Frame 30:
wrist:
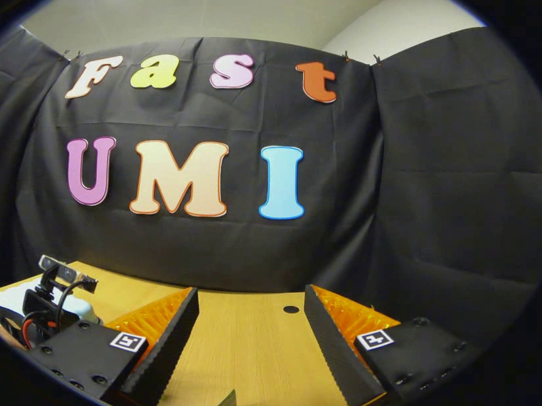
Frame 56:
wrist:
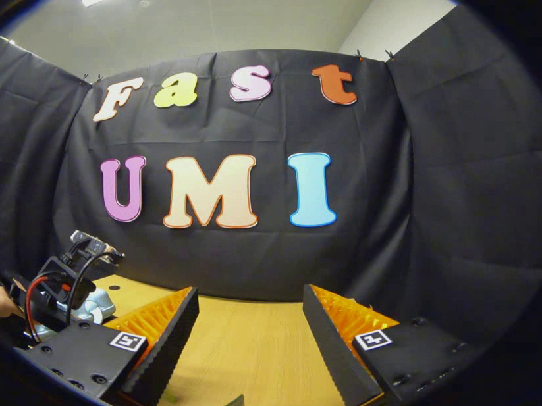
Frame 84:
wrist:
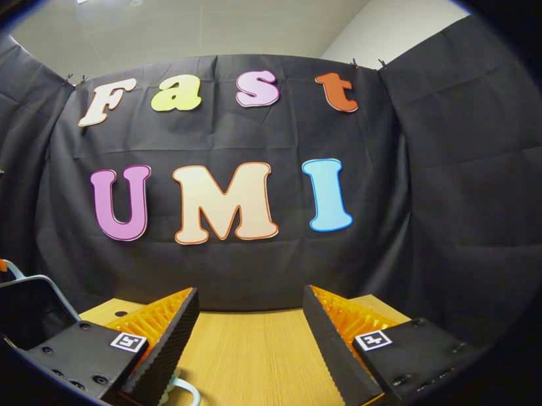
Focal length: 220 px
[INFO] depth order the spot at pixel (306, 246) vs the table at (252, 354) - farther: the spot at pixel (306, 246)
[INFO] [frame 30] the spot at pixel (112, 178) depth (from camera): 63.0 cm
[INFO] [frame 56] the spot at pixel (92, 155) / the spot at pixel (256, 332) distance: 116.7 cm
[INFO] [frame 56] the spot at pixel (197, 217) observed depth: 75.2 cm
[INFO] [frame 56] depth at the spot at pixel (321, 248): 74.0 cm
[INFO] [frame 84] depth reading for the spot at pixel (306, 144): 79.6 cm
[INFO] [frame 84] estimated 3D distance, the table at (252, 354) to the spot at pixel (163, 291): 43.0 cm
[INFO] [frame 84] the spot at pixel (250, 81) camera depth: 79.6 cm
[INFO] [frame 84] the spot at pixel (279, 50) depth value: 177.5 cm
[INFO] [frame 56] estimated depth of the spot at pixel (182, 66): 81.0 cm
